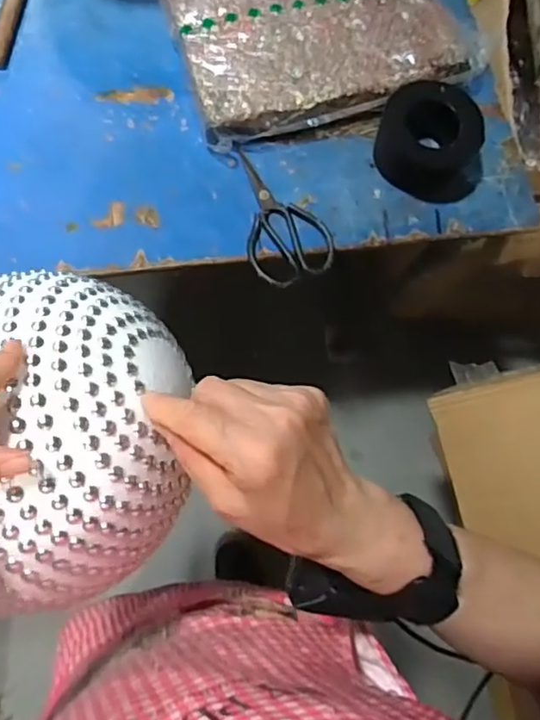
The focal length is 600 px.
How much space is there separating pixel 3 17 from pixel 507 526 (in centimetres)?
94.7

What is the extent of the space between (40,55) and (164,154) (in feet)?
0.746

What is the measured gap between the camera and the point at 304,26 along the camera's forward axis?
728mm

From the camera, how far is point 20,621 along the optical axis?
125.6 centimetres

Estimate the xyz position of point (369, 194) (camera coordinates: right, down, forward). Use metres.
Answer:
(0.123, -0.208, 0.740)

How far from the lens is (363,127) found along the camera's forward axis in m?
0.763

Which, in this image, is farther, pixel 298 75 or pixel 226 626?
pixel 298 75

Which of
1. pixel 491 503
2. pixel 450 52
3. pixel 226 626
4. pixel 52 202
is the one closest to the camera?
pixel 226 626

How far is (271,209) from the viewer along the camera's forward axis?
71.4 cm

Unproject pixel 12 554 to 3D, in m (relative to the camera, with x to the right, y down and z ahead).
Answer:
(-0.123, 0.091, 0.292)

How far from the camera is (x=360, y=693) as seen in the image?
33.3 centimetres

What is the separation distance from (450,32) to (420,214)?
0.836 feet

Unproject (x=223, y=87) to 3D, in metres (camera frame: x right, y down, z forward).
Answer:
(-0.056, -0.330, 0.693)

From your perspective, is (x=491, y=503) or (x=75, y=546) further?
(x=491, y=503)

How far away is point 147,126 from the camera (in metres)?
0.726

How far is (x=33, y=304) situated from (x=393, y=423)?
1.261m

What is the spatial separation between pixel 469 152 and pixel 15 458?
24.98 inches

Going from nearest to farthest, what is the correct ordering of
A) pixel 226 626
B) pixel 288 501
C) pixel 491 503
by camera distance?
pixel 288 501
pixel 226 626
pixel 491 503

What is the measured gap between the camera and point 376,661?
0.473 metres

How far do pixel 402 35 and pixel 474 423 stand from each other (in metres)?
0.507

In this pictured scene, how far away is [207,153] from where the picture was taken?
731 mm

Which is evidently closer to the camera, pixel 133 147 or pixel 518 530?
pixel 133 147

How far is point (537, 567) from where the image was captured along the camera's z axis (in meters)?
0.367
